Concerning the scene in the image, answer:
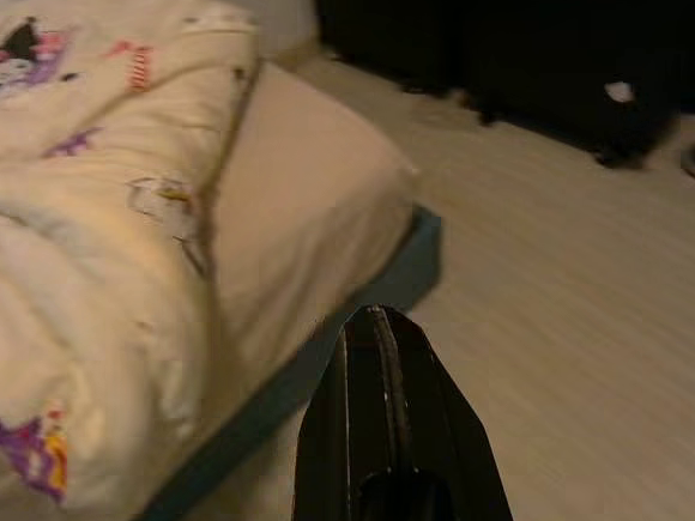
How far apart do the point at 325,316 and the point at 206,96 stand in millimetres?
354

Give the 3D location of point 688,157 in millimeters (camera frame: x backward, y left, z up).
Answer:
(-1105, -756, 229)

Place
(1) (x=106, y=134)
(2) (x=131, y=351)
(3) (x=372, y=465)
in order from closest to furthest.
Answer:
(3) (x=372, y=465) → (2) (x=131, y=351) → (1) (x=106, y=134)

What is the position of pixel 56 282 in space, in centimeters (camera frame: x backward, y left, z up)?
(-45.8, 27.5, -2.1)

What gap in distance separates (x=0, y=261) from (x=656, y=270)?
1.05 meters

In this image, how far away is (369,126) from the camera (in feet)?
2.45

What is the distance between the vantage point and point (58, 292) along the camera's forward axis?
0.45 m

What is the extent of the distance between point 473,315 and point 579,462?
0.29 meters

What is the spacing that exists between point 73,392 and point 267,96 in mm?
553

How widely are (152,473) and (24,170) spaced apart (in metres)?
0.36

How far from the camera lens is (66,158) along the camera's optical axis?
0.54m

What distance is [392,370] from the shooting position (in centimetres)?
8.2

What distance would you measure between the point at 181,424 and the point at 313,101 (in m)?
0.55

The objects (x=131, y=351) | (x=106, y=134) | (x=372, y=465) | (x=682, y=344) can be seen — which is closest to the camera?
(x=372, y=465)

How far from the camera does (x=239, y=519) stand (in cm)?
79.1

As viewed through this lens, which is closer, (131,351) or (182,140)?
(131,351)

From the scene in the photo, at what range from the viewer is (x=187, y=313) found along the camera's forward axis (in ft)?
1.48

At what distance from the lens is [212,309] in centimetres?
56.0

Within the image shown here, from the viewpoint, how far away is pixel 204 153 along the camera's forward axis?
645 mm

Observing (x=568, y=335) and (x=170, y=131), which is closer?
(x=170, y=131)

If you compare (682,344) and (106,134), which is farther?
(682,344)

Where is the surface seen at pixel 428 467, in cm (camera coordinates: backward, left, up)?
(-6.8, -1.1, -2.9)

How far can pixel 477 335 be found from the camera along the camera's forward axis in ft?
3.00
